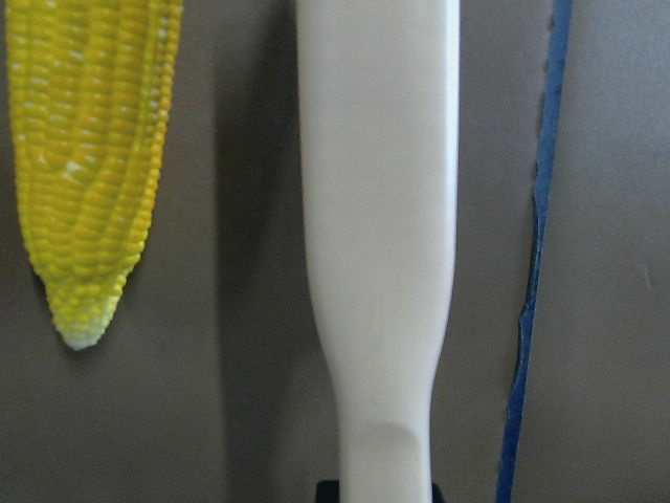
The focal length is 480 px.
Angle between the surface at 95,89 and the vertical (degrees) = 82
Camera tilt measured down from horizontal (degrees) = 71
